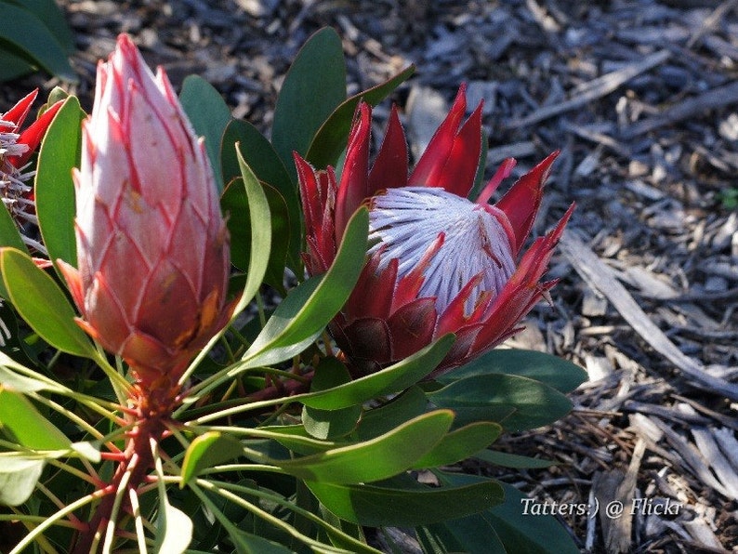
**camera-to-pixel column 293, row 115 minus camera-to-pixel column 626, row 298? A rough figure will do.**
-170 millimetres.

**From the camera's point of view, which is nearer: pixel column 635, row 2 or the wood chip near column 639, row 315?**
The wood chip near column 639, row 315.

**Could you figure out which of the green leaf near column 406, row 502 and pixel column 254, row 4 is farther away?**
Pixel column 254, row 4.

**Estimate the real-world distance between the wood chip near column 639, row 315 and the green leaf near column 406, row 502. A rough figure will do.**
325 millimetres.

